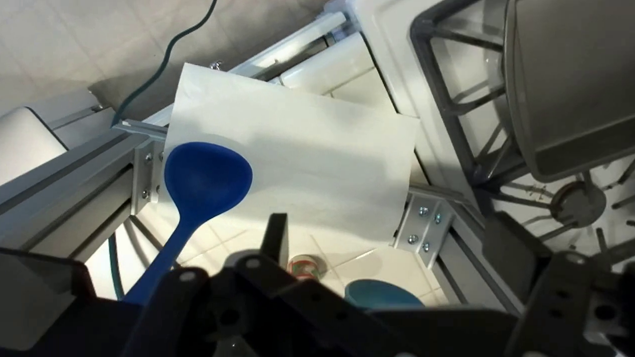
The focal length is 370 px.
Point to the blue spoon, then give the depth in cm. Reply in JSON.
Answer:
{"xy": [207, 173], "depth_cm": 38.4}

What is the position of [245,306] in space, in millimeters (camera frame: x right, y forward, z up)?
(-22, 114, -40)

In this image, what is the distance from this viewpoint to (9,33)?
1.24 m

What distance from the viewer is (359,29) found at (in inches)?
16.21

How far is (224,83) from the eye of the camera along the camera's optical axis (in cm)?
40.8

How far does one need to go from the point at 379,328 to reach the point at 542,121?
444 mm

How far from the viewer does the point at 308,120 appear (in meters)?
0.42

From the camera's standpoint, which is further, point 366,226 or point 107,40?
point 107,40

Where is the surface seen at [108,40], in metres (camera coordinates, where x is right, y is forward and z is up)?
(-0.709, 1.258, 0.469)

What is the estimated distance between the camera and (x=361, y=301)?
0.30 meters

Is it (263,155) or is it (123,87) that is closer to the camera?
(263,155)

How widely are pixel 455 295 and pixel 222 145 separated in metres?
0.29

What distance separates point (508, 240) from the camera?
14.0 cm

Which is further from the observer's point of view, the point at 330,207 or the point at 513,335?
the point at 330,207

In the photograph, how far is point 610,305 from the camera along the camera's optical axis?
111 millimetres

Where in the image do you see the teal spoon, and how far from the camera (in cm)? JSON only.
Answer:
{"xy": [380, 293], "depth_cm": 31.5}

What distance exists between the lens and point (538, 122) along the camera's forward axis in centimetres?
43.0

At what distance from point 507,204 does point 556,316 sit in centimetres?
46.8

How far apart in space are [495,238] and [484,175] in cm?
35.3
